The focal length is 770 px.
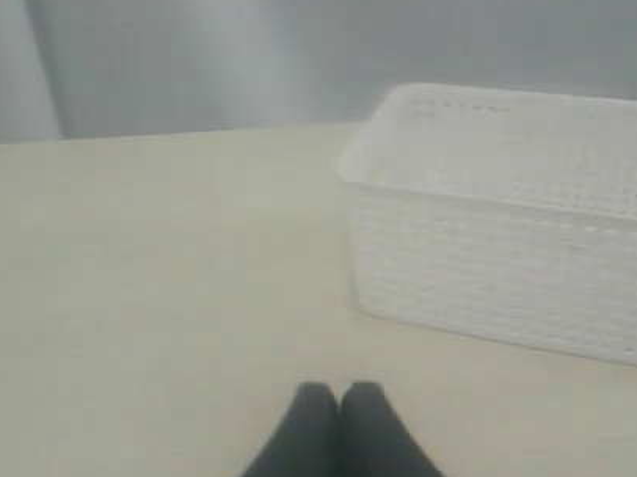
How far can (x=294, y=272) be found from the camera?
1.563ft

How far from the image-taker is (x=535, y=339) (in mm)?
406

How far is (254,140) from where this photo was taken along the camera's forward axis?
2.097 feet

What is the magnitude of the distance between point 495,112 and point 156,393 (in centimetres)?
25.6

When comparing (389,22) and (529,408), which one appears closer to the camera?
(529,408)

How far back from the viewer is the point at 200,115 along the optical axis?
724 millimetres

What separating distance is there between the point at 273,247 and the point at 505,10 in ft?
1.172

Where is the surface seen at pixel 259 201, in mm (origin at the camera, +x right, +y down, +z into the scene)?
(-42, -26, 551)

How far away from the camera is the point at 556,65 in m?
0.738

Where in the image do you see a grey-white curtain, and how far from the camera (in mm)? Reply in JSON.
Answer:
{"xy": [317, 0], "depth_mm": 683}

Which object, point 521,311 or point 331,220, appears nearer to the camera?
point 521,311

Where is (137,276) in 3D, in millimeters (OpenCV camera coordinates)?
(-111, 24, 478)

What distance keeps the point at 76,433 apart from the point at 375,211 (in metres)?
0.181

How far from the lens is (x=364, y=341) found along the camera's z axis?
0.418 metres

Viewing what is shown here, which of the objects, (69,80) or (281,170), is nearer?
(281,170)

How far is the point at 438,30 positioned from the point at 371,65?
0.069 meters

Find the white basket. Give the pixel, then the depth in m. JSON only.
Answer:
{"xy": [567, 220], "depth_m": 0.349}

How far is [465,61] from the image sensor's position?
727 millimetres

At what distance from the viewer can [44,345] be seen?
1.401 feet
